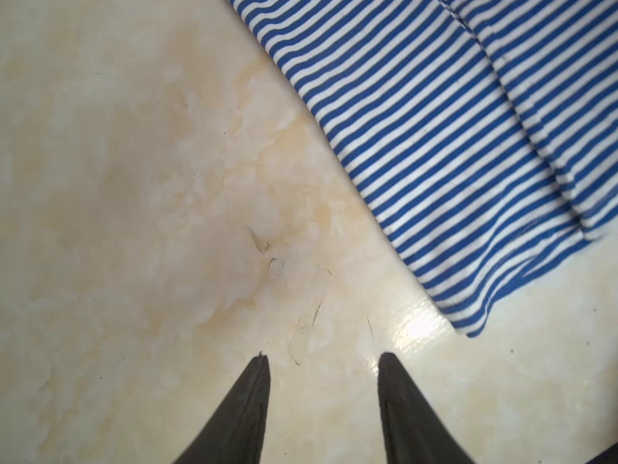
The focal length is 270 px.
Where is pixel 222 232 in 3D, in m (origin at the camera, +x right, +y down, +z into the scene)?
(-0.063, 0.000, 0.198)

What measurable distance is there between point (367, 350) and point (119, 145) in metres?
0.234

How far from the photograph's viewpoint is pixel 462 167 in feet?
0.564

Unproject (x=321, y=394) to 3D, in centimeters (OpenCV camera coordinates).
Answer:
(1.0, 11.0, 19.5)

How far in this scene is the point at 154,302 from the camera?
20.8 centimetres

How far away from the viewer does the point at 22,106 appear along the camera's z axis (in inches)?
8.47

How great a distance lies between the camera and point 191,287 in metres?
0.204

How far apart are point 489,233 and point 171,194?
0.735ft

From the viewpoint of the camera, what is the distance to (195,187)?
0.655 feet

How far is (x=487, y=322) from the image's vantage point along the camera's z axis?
0.581 feet

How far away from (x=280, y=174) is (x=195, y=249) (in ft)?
0.273

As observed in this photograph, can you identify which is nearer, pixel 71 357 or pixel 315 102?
pixel 315 102

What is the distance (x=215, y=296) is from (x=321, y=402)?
10.6 cm

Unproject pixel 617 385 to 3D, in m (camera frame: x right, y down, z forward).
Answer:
(0.204, 0.094, 0.169)

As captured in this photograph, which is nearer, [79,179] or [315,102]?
[315,102]

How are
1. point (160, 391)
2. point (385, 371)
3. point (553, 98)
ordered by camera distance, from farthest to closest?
point (160, 391)
point (553, 98)
point (385, 371)

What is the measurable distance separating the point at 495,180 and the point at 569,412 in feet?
0.507

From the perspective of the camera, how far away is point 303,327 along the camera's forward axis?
19.4 cm

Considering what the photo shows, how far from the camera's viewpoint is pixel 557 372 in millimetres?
173

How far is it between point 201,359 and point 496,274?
0.217 metres

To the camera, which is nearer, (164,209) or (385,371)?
(385,371)

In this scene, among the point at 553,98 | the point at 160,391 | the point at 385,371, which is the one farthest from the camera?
the point at 160,391

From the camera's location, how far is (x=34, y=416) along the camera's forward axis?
22.8cm
